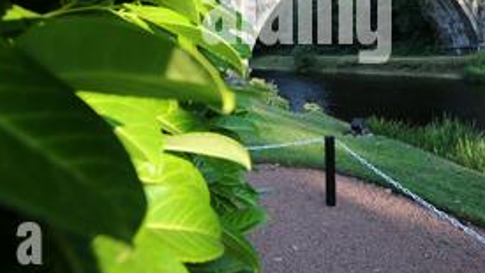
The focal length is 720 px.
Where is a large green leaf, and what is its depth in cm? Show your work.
Pixel: (124, 60)
Opposite edges: (25, 34), (231, 94)
Apparent size = sqrt((231 - 25)^2 + (94 - 34)^2) = 215 px
Real size: about 12.0 cm
Distance = focal length * real size / apparent size = 720 * 12.0 / 215 = 40.2 cm
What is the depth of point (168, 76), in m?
0.399
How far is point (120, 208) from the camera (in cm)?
39.3
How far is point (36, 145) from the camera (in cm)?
39.1
